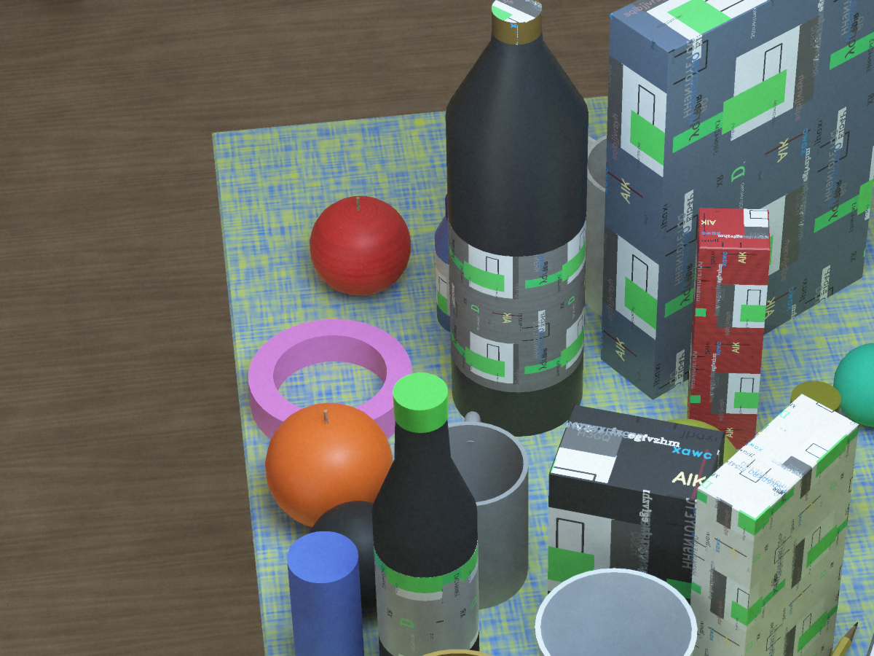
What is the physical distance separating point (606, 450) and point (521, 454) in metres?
0.114

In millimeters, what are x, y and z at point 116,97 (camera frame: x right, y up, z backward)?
(-375, 270, -3080)

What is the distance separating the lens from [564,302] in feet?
5.501

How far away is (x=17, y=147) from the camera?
3.012 meters

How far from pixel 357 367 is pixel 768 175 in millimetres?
309

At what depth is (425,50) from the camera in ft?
10.292

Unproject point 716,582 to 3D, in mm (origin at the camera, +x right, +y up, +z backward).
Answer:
(155, -141, -1461)

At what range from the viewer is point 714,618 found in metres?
1.480

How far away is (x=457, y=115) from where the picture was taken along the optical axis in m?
1.602

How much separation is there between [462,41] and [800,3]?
1.535m

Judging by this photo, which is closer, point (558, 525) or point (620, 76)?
point (558, 525)

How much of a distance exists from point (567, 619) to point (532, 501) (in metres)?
0.204

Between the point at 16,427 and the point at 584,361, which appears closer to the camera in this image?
the point at 584,361

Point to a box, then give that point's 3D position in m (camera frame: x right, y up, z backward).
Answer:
[730, 145], at (0.186, 0.115, -1.665)

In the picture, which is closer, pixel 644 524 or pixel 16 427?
pixel 644 524

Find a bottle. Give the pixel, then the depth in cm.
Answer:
[424, 532], 147.0 cm

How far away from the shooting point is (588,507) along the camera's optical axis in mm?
1490

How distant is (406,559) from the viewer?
1.482 metres

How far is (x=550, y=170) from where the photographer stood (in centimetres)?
159.8
